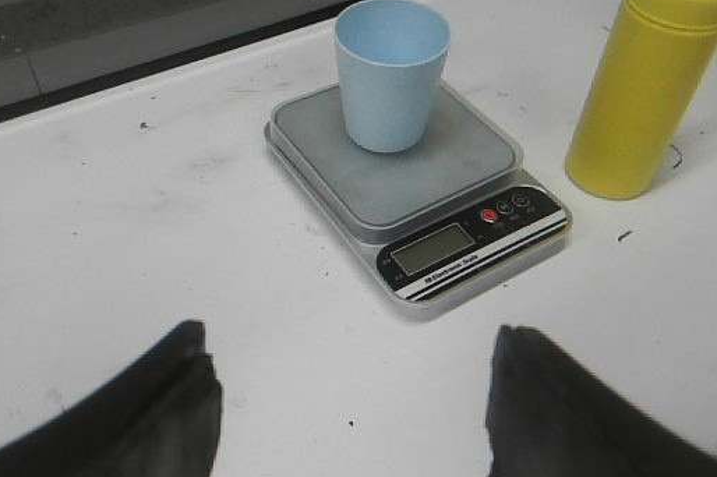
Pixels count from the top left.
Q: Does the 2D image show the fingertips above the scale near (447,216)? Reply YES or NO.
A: NO
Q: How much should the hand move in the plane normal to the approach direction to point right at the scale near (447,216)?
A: right: 6.2 centimetres, down: 8.9 centimetres
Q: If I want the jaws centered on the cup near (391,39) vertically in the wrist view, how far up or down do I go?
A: up: 2.1 centimetres
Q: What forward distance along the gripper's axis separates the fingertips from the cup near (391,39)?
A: around 37.9 centimetres
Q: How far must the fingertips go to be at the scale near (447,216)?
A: around 35.0 centimetres
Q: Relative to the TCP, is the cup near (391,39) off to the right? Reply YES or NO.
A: YES
